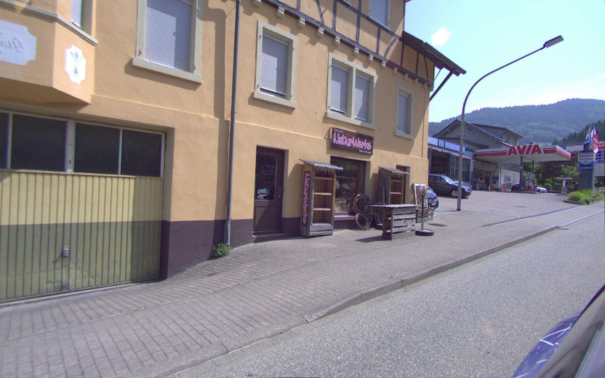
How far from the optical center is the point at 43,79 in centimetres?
445

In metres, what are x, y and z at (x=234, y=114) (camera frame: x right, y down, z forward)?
(-1.39, -1.50, 6.85)

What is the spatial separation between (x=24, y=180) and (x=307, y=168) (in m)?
5.63

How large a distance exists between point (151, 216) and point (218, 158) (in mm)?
1763

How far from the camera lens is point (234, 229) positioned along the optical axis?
703cm

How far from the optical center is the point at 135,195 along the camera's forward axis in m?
5.98

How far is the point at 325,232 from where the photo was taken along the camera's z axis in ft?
27.4

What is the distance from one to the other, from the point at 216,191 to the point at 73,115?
2.80 metres

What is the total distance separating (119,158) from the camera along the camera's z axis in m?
5.73

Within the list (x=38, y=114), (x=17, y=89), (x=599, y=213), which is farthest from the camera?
(x=599, y=213)

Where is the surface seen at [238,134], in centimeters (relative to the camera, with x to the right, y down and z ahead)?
(-135, -110, 709)

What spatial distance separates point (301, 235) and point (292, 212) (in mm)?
632

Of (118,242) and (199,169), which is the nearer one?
(118,242)

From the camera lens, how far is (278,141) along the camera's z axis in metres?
7.80

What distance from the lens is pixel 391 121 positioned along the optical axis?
437 inches

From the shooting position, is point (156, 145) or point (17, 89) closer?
point (17, 89)

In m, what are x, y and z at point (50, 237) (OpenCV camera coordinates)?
(-4.07, 0.83, 5.13)

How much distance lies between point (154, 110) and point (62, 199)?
6.94 feet

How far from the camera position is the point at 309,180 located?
812 cm

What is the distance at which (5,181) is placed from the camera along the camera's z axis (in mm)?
4793

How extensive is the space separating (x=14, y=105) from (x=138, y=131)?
1.76 meters

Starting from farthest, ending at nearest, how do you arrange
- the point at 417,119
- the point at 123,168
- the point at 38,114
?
the point at 417,119 > the point at 123,168 > the point at 38,114

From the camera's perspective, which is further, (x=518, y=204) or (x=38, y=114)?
(x=518, y=204)
